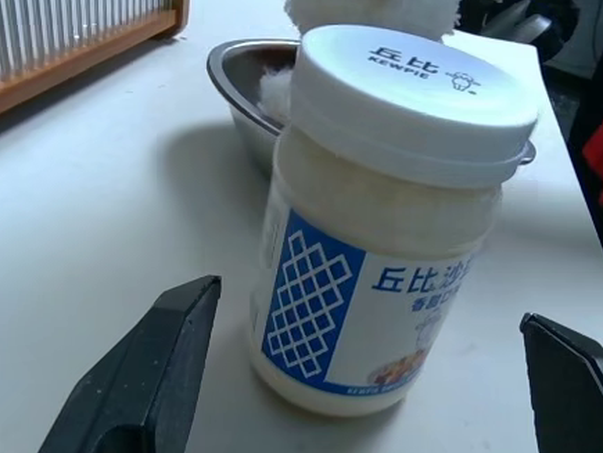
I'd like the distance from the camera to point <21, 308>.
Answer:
19.8 centimeters
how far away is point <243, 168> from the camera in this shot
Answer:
29.5 centimeters
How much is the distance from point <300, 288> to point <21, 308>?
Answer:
11.1 centimeters
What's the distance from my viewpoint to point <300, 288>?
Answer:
14.9 centimeters
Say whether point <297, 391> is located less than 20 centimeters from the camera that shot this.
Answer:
yep
